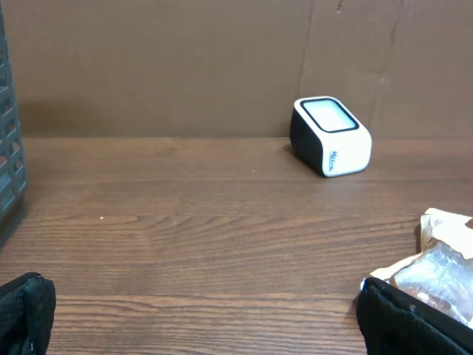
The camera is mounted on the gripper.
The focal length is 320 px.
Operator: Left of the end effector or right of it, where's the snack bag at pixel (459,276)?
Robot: It's right for the snack bag at pixel (459,276).
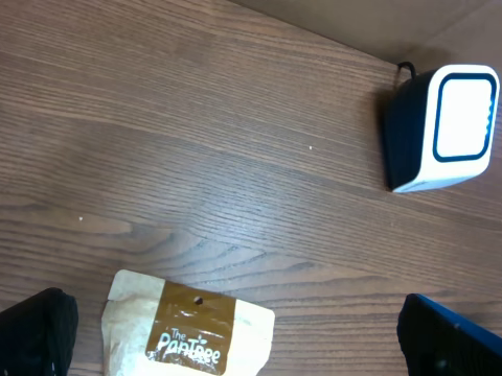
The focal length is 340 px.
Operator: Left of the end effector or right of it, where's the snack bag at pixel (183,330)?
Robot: It's left for the snack bag at pixel (183,330).
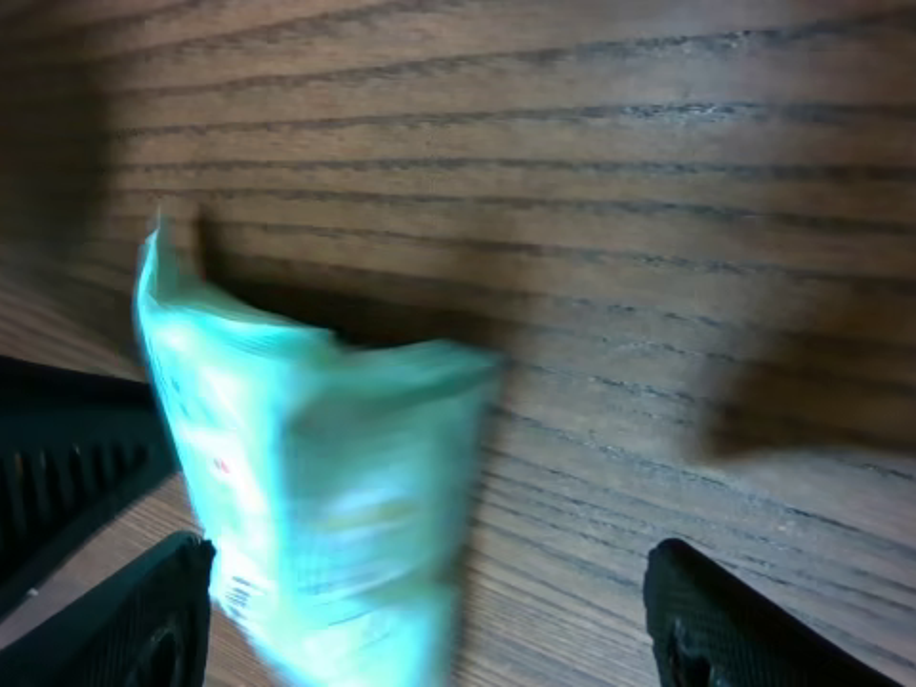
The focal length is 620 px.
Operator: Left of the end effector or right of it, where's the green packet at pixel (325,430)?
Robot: It's left for the green packet at pixel (325,430).
